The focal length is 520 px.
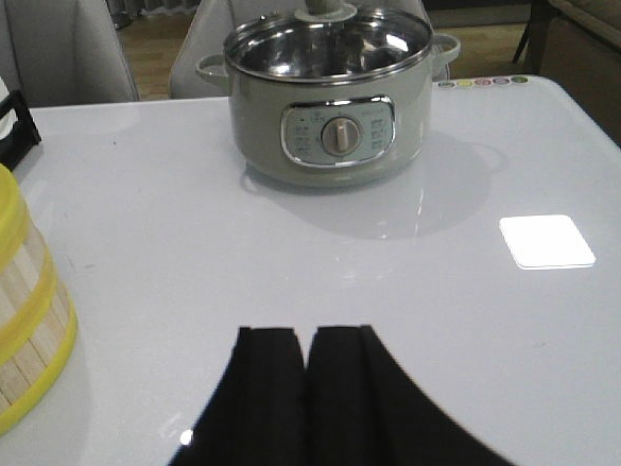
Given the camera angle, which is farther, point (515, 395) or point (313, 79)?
point (313, 79)

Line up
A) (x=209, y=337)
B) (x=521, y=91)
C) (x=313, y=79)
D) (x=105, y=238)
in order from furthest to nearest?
(x=521, y=91), (x=105, y=238), (x=313, y=79), (x=209, y=337)

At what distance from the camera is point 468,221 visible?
0.55 metres

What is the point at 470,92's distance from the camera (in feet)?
2.60

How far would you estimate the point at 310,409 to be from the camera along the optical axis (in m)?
0.09

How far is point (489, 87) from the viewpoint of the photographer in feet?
2.63

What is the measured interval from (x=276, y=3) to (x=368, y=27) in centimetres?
40.9

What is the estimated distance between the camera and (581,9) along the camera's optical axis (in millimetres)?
1387

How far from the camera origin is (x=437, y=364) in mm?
412

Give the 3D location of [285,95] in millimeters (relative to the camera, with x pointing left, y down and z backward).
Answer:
(26, -139, -524)

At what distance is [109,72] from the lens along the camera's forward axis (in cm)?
85.4

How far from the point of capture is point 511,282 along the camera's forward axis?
48.0 cm

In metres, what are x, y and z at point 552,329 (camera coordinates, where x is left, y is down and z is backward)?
(-0.198, 0.079, -0.437)

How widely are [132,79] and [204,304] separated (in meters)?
0.54

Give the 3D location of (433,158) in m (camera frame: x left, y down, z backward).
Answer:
(-0.154, -0.093, -0.657)

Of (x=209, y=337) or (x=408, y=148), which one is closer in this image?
(x=209, y=337)

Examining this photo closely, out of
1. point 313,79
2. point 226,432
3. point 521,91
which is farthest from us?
point 521,91

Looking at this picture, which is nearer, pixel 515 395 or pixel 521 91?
pixel 515 395

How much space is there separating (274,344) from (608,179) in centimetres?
60.7

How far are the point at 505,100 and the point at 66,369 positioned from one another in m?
0.66

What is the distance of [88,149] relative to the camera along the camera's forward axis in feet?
2.37

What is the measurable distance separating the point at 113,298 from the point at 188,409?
0.15m

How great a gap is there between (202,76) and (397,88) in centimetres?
22.5
